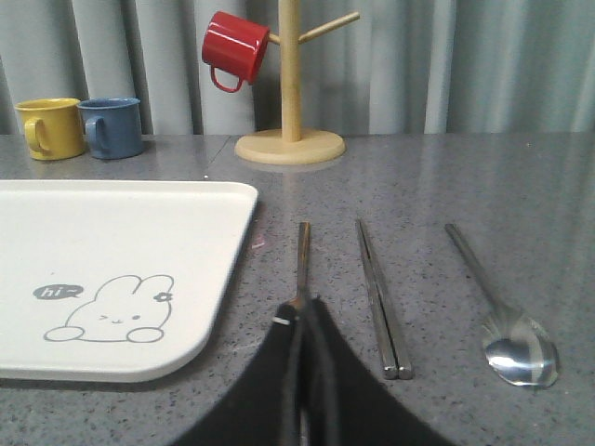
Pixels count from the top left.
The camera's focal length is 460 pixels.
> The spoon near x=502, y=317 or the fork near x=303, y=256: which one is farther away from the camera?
the fork
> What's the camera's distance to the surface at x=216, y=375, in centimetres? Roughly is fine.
23 centimetres
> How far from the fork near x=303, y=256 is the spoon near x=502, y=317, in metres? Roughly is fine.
0.14 metres
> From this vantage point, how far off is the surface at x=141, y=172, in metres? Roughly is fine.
0.54 metres
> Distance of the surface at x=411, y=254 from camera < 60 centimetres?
yep
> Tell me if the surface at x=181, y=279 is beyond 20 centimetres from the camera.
yep
